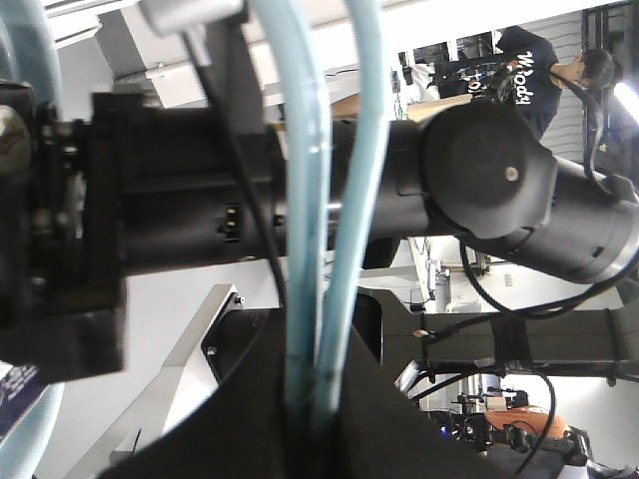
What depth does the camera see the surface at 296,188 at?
0.080 m
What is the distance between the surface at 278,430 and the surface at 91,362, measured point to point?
0.114 m
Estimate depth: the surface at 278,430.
0.069 m
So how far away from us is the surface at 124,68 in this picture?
1.343 m
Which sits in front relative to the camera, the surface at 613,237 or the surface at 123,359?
The surface at 123,359
